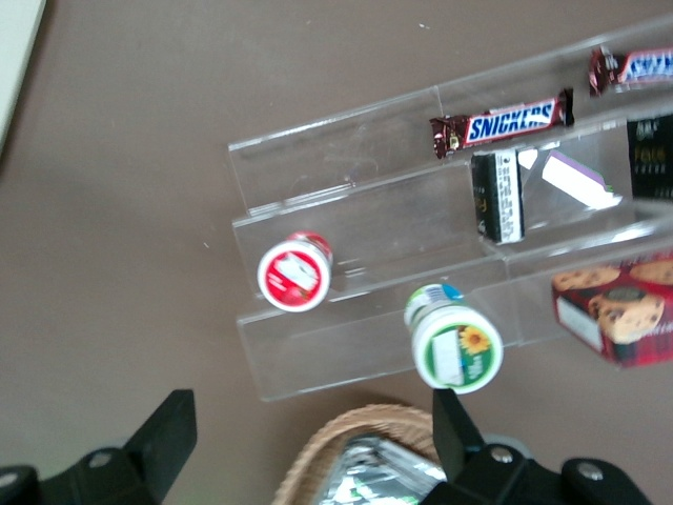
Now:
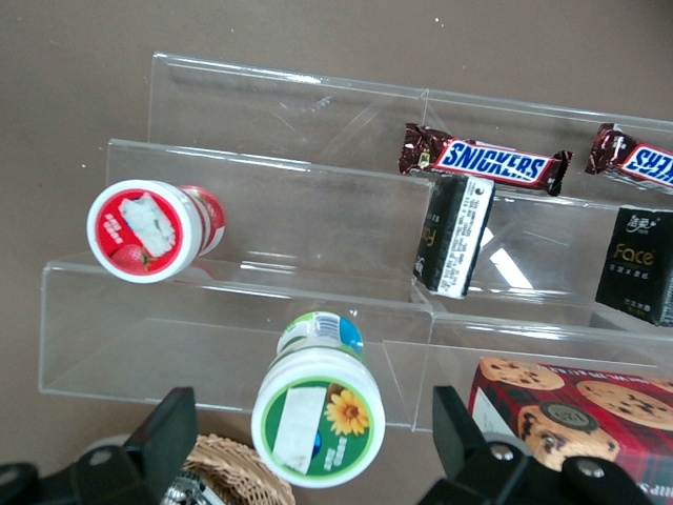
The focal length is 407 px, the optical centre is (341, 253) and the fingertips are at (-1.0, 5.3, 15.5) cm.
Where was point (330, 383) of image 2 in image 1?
[456, 325]
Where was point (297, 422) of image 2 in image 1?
[444, 356]
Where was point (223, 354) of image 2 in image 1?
[369, 337]
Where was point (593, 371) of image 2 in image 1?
[643, 257]
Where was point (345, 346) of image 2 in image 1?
[454, 301]
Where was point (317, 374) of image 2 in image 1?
[445, 323]
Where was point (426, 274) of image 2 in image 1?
[489, 232]
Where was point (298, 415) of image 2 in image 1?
[444, 351]
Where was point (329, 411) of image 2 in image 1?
[462, 343]
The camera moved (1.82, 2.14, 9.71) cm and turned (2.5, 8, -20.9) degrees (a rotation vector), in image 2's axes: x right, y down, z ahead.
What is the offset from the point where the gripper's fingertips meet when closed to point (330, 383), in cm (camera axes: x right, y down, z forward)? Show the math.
Match in image 1: (456, 325)
Lens distortion: small
With the camera's turn undone = (456, 325) rotated by (-2.5, -8, 20.9) degrees = (363, 367)
Shift in x = 363 - 330 = 33 px
Pixels from centre = 363 - 341 = 22 px
Depth = (focal length * move right - pixels from centre * move ahead) / shift = (407 * 1.82 - 22 * 9.71) / 33 = (740.74 - 213.62) / 33 = 527.12 / 33 = 16.0 cm
Right of the camera = (x - centre x) * depth / focal length = (330 - 341) * 16.0 / 407 = -0.4 cm
Down from the camera = (y - centre y) * depth / focal length = (383 - 253) * 16.0 / 407 = 5.1 cm
Offset = (right, down, depth) - fingertips = (-0.4, 5.1, 16.0) - (-1.0, 5.3, 15.5) = (0.6, -0.2, 0.5) cm
Would the fingertips close on that exact spot? maybe
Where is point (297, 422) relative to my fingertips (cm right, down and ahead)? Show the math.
Match in image 1: (444, 356)
Lens distortion: small
With the camera's turn undone = (444, 356) rotated by (-2.5, -8, 20.9) degrees = (341, 392)
Shift in x = 341 - 297 = 44 px
Pixels from centre = 341 - 341 = 0 px
Depth = (focal length * move right - pixels from centre * move ahead) / shift = (407 * 1.82 - 0 * 9.71) / 44 = (740.74 - 0) / 44 = 740.74 / 44 = 16.8 cm
Right of the camera = (x - centre x) * depth / focal length = (297 - 341) * 16.8 / 407 = -1.8 cm
Down from the camera = (y - centre y) * depth / focal length = (422 - 253) * 16.8 / 407 = 7.0 cm
Offset = (right, down, depth) - fingertips = (-1.8, 7.0, 16.8) - (-1.0, 5.3, 15.5) = (-0.8, 1.7, 1.3) cm
Would the fingertips close on that exact spot? no
